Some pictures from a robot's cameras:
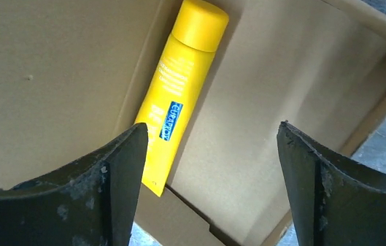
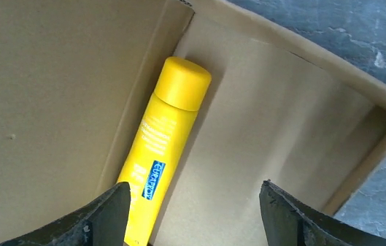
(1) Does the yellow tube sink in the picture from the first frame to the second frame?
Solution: yes
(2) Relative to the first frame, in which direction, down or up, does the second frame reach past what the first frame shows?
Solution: up
